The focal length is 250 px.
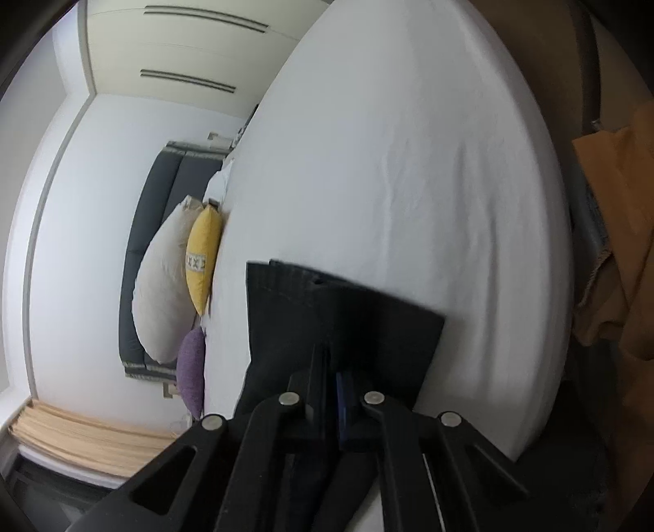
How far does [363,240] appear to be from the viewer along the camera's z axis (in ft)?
0.55

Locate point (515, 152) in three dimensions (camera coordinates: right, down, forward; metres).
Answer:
(0.089, -0.060, 0.082)

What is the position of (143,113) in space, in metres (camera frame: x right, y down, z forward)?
(-1.823, -1.643, 1.558)

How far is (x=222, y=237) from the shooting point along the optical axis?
0.84m

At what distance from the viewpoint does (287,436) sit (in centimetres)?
6.4

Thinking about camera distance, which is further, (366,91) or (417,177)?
(366,91)

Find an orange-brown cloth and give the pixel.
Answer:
[621,254]

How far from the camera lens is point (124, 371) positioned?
147.5cm

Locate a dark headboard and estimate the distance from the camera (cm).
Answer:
[139, 254], 158.7 cm

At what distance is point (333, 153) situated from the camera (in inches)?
9.11

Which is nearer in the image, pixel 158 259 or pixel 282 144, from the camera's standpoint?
pixel 282 144

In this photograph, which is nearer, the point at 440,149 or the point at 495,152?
the point at 495,152

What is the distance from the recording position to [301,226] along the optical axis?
0.26 m

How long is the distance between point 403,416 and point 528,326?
59mm

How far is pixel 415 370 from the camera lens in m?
0.11

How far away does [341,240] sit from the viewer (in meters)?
0.19

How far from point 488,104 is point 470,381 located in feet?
0.48

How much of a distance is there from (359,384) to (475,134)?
0.14 meters

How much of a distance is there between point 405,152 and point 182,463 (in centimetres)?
19.1
